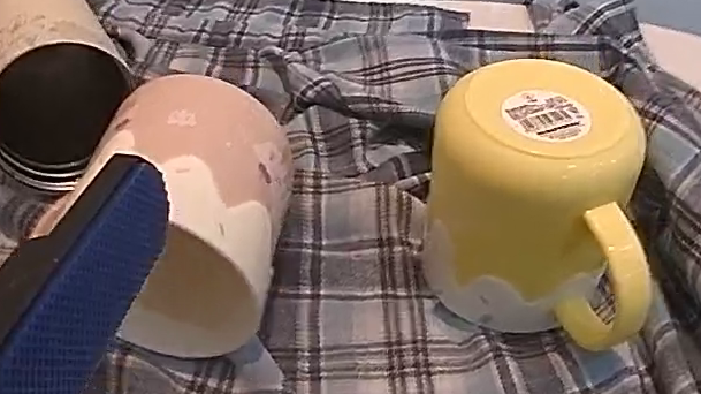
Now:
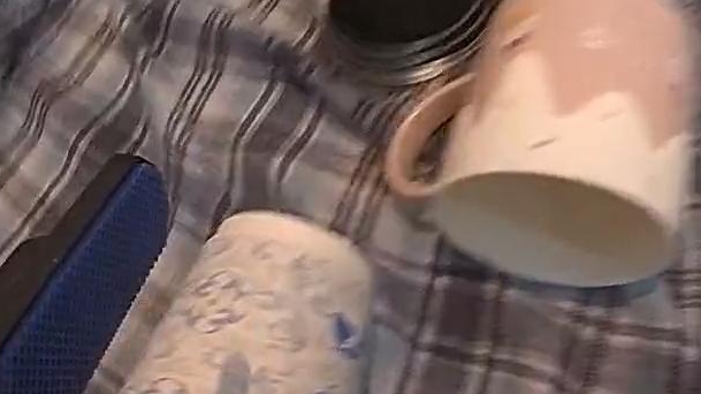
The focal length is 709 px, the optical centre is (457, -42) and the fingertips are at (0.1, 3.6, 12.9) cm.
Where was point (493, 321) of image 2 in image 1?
[117, 385]
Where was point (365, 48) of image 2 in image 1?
[21, 160]
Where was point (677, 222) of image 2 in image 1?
[267, 288]
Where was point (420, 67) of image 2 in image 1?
[67, 180]
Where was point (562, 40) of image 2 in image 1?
[153, 120]
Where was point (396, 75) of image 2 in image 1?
[44, 182]
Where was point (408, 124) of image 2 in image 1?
[47, 216]
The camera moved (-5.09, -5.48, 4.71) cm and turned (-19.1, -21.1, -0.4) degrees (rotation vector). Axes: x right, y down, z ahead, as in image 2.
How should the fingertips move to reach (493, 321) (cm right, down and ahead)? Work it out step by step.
Same point in image 1: (117, 385)
Lens distortion: too large to triangulate
Depth by eye ≈ 23.6 cm
Right of the camera ≈ 1.3 cm
Down from the camera ≈ 13.3 cm
From the fingertips = (right, down, depth) − fingertips = (1.3, 13.3, 23.6) − (0.1, 3.6, 12.9) = (1.2, 9.7, 10.7) cm
Between the fingers? no
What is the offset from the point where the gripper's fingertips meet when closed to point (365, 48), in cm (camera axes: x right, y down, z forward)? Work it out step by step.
Same point in image 1: (21, 160)
Lens distortion: too large to triangulate
Depth by eye ≈ 32.5 cm
Right of the camera = (x − centre x) × depth ÷ focal length = (365 − 457) × 32.5 ÷ 709 = -4.2 cm
Down from the camera = (y − centre y) × depth ÷ focal length = (48 − (-42)) × 32.5 ÷ 709 = 4.1 cm
From the fingertips = (right, down, depth) − fingertips = (-4.2, 4.1, 32.5) − (0.1, 3.6, 12.9) = (-4.3, 0.5, 19.6) cm
Between the fingers? no
